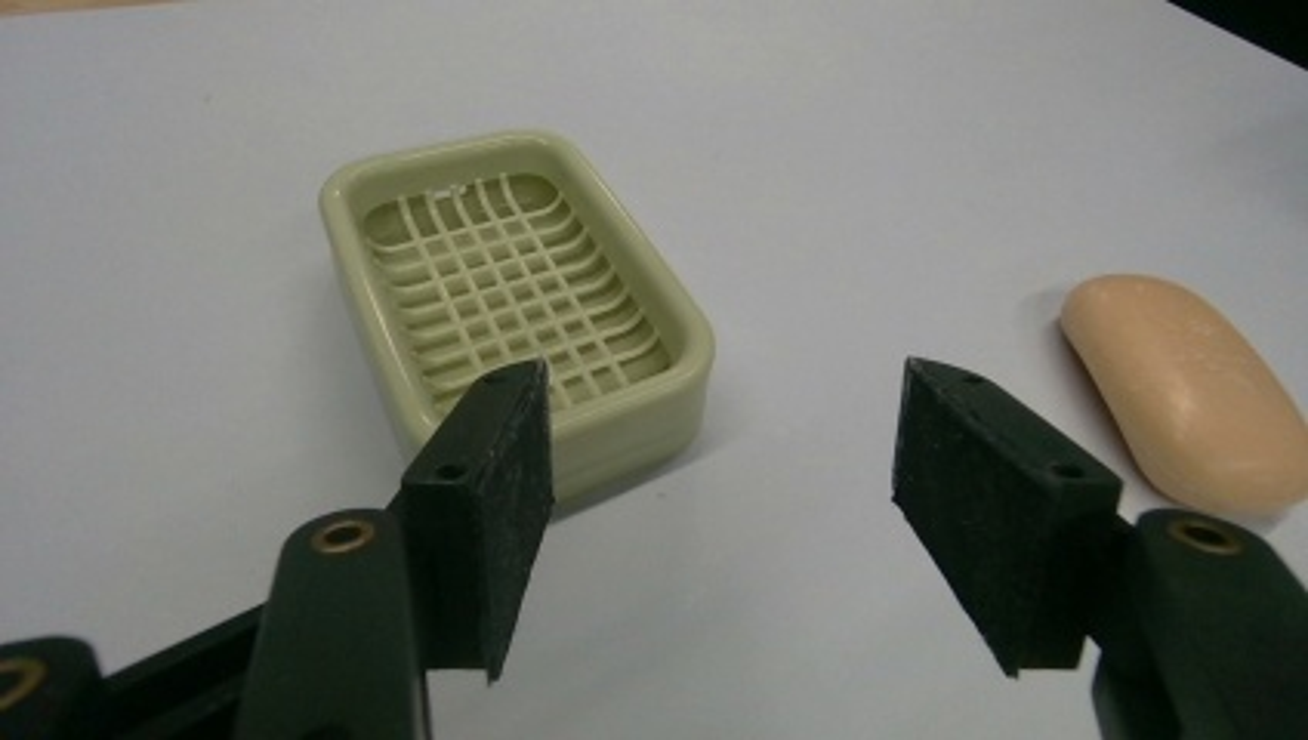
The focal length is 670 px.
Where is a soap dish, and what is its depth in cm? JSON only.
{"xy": [501, 269], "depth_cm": 20.9}
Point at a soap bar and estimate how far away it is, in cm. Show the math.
Position in the image: (1201, 405)
Edges: (1128, 276), (1261, 512)
Size in pixels = √((1261 − 1128)² + (512 − 276)²) = 271 px
Real size ≈ 8.6 cm
Depth = focal length × real size / size in pixels = 670 × 8.6 / 271 = 21.3 cm
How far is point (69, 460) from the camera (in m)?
0.172
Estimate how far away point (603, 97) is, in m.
0.307
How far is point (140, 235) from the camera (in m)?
0.223
